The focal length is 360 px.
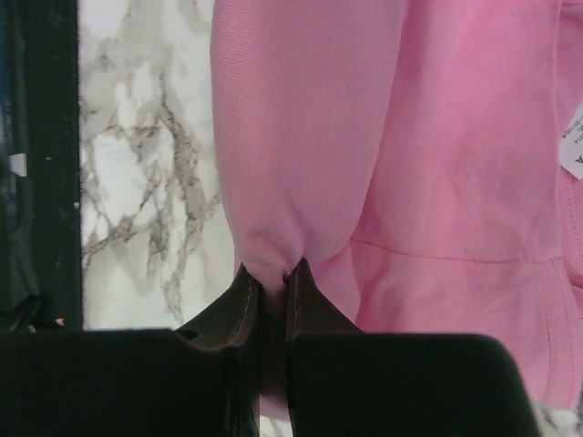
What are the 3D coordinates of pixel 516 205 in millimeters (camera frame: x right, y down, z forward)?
(102, -7, 162)

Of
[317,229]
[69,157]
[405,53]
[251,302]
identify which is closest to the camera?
[251,302]

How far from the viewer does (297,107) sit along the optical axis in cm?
11.2

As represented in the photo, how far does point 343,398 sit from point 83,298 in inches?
10.93

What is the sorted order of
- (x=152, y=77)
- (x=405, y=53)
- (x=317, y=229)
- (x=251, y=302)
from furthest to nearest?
(x=152, y=77)
(x=405, y=53)
(x=317, y=229)
(x=251, y=302)

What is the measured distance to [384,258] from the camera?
17.7cm

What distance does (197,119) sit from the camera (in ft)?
0.673

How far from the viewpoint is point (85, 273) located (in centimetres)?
25.1

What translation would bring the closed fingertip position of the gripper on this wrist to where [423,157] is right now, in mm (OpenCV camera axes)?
(65, -48, 14)

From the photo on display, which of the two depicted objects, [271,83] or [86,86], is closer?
[271,83]

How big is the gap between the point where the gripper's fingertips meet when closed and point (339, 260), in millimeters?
30

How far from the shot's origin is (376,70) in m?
0.124

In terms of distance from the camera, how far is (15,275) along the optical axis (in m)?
0.269

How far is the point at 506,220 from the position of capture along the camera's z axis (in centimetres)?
16.4

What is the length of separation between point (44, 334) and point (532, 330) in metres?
0.193

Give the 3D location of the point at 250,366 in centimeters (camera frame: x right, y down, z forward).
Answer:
(-0.8, 2.7, 6.5)

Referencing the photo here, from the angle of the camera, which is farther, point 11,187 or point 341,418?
point 11,187

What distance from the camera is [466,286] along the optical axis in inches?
6.71

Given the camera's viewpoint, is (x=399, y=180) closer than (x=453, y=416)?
No

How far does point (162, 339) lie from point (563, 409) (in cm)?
20.5

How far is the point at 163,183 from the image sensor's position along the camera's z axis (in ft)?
0.720

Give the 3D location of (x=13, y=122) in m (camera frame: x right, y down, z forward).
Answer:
(-0.194, -0.068, 0.244)

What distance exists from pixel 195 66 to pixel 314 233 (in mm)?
130

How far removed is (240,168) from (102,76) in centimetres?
16.6

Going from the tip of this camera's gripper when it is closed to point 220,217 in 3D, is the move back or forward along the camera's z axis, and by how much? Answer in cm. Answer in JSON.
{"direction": "forward", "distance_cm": 6.3}

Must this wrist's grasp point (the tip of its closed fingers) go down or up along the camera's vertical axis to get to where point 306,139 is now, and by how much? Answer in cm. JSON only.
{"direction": "up", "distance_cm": 4.6}

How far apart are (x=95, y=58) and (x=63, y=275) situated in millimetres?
152
